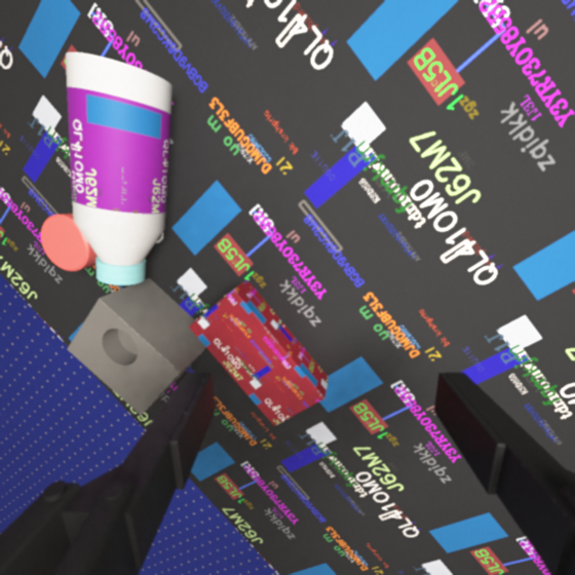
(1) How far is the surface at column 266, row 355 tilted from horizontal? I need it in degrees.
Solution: 0°.
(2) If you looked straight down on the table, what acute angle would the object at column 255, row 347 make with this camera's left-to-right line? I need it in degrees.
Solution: 50°.
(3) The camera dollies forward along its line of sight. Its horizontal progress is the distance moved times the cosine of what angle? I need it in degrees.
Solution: 68°.
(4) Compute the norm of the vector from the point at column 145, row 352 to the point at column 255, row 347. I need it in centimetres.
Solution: 7.1 cm.
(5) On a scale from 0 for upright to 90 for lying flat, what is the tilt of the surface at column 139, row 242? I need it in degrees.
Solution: 21°.
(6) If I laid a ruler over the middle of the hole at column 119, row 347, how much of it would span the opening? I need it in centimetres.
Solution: 2.7 cm.
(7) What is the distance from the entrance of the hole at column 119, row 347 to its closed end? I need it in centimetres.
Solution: 1.4 cm.
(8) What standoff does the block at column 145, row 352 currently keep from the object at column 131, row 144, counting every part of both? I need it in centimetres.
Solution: 0.7 cm.
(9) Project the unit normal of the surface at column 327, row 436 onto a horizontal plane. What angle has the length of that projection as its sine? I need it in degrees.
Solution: 0°.
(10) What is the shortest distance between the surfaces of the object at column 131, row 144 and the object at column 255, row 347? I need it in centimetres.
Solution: 4.5 cm.
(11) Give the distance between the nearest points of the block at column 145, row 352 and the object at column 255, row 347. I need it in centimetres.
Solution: 0.9 cm.
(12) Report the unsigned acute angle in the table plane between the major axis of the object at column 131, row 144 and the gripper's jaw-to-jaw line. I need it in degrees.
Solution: 78°.
